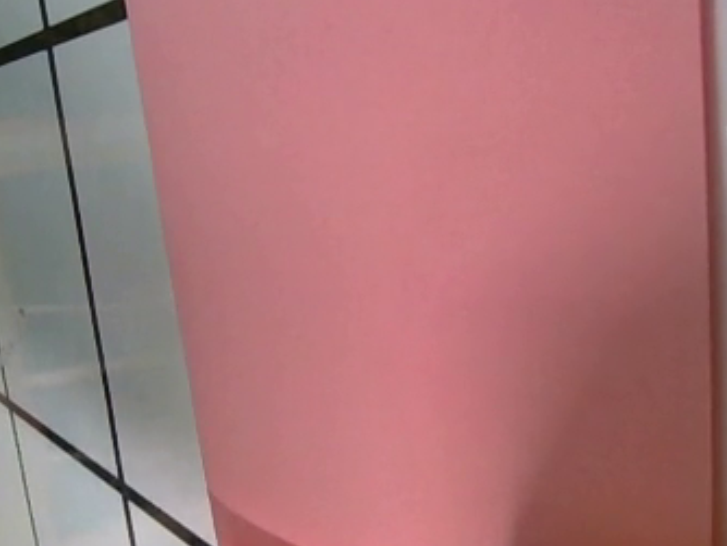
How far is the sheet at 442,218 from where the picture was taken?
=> Somewhere near 9.1 centimeters.
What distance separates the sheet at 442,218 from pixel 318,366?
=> About 3.5 centimeters apart.
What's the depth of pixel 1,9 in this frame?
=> Depth: 21.3 centimeters.
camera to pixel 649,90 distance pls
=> 6.8 centimeters.
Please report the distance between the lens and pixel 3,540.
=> Roughly 34.5 centimeters.
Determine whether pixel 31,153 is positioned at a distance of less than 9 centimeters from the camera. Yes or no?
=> No
